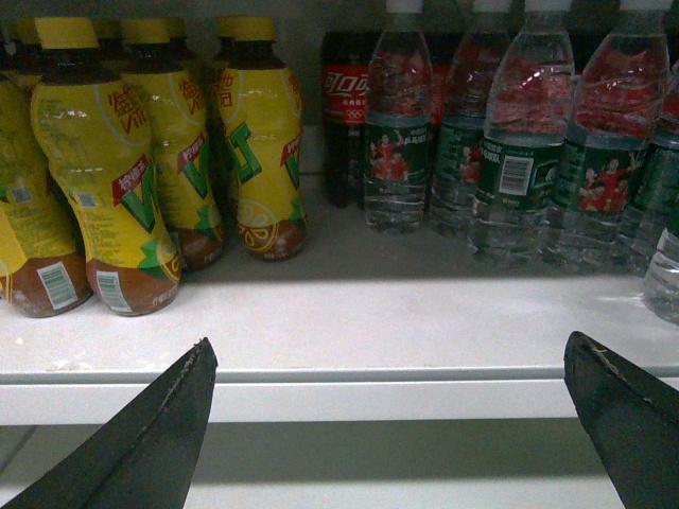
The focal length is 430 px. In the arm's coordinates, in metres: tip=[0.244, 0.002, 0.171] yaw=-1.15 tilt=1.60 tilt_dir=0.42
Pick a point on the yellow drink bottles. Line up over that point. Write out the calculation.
Yellow drink bottles: pixel (106, 190)
Spot straight below the gripper: below the image
Error right in the image ≈ -0.167 m
Error up in the image ≈ 0.189 m
Image right, in the arm's axes = (cos(yaw), sin(yaw)) = (cos(-1.15), sin(-1.15)) = (0.408, -0.913)
Image up, in the arm's axes = (-sin(yaw), cos(yaw)) = (0.913, 0.408)
Move = error right × image right + error up × image up = -0.167 × (0.408, -0.913) + 0.189 × (0.913, 0.408) = (0.104, 0.230) m
New position = tip + move = (0.244, 0.002) + (0.104, 0.230) = (0.348, 0.232) m
Distance to move = √(0.104² + 0.230²) = 0.252 m
Lined up before the move (within 0.02 m)? 0.252 ≥ 0.02, so no
